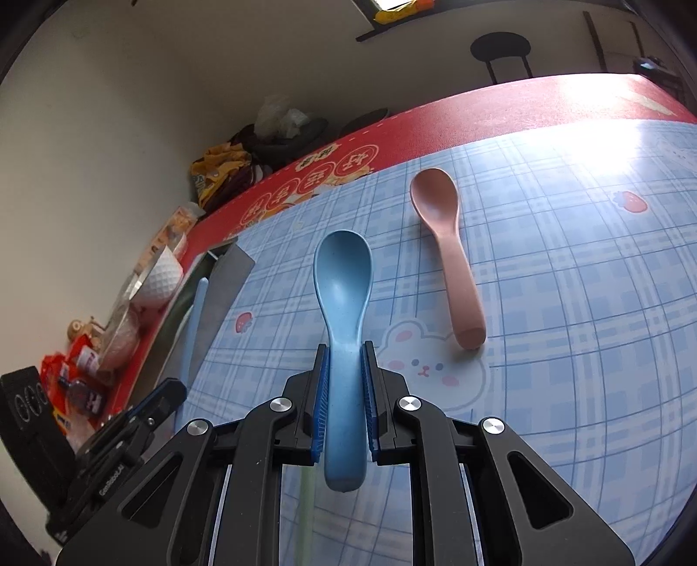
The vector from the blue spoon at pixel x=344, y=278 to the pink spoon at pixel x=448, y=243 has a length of 6.5 cm.
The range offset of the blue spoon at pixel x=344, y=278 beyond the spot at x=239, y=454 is 10.0 cm.
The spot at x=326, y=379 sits 10.4 cm from the camera.
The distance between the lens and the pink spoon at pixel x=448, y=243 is 14.6 cm.
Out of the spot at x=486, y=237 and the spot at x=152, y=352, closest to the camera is the spot at x=486, y=237.
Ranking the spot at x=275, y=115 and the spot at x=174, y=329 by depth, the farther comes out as the spot at x=275, y=115.
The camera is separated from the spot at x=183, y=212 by 75.0 cm.
